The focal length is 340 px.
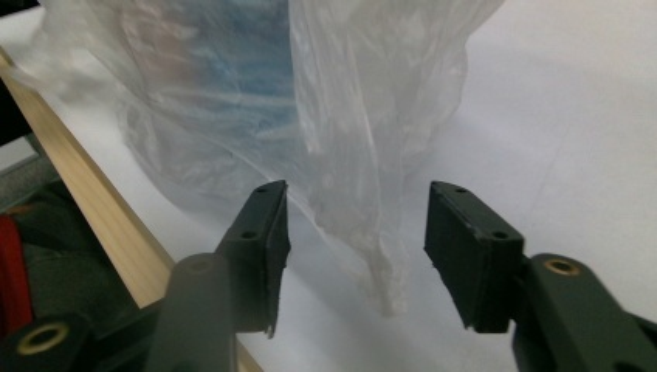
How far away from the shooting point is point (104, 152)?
249 millimetres

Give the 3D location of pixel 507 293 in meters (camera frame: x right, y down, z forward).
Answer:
(0.038, 0.023, 0.071)

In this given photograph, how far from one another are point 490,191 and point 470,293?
135 millimetres

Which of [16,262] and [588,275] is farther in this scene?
[16,262]

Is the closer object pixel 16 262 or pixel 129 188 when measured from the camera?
pixel 129 188

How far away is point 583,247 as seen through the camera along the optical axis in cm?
16.6

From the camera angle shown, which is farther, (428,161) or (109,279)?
(109,279)

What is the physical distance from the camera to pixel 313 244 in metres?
0.18

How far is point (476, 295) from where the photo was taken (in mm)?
73

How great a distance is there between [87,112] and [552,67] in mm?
388

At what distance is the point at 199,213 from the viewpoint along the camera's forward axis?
0.662ft

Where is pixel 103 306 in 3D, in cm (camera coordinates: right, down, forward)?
(-17.1, 9.2, 25.4)

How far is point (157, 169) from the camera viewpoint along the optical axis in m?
0.23

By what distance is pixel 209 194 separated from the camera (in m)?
0.21

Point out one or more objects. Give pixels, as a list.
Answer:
- bag (372, 155)

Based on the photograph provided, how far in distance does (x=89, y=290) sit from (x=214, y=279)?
0.870 ft

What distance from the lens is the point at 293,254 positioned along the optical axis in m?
0.18

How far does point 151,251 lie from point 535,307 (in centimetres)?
19.6
